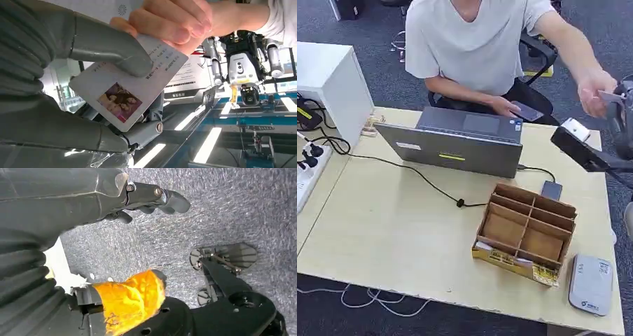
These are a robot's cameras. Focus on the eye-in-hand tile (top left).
Quick one: depth of pixel x=168, y=89?
A) 9.13 meters
B) 5.36 meters
C) 3.15 meters
D) 15.55 meters
Answer: A)
